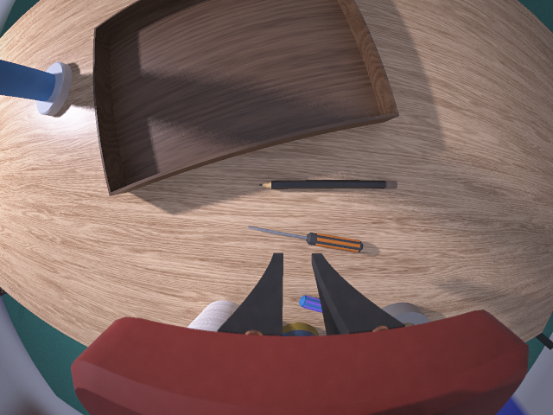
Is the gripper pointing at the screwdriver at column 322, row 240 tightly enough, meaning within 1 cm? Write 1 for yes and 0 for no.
0
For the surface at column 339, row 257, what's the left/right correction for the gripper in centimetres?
5.2 cm right
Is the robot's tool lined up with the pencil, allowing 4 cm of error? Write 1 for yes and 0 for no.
0
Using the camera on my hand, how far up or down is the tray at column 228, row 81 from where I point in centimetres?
15.5 cm up
